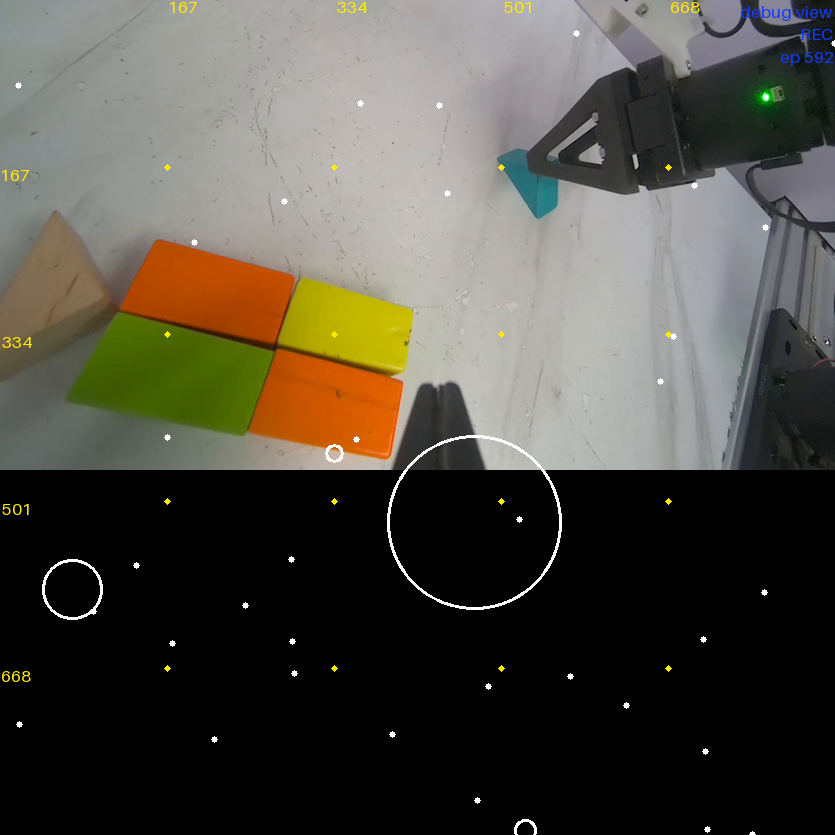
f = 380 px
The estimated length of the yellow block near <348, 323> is 5.9 cm.
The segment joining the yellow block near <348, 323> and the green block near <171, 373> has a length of 6.9 cm.
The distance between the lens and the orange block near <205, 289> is 16.2 cm.
